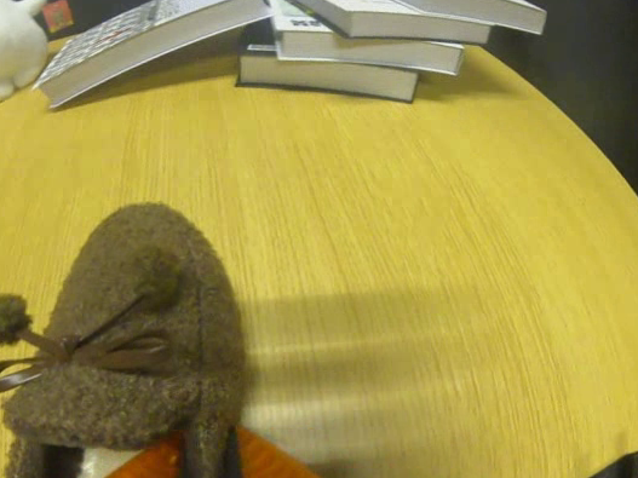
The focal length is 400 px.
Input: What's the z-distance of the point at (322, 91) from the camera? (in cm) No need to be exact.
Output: About 35 cm.
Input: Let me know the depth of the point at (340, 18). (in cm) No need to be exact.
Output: Approximately 27 cm.
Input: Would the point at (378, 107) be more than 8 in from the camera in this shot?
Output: Yes
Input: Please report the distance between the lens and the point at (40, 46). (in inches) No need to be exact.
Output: It's about 14 in away.
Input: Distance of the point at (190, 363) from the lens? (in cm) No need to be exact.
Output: Roughly 14 cm from the viewpoint.
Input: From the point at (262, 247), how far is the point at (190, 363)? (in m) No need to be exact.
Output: The distance is about 0.11 m.
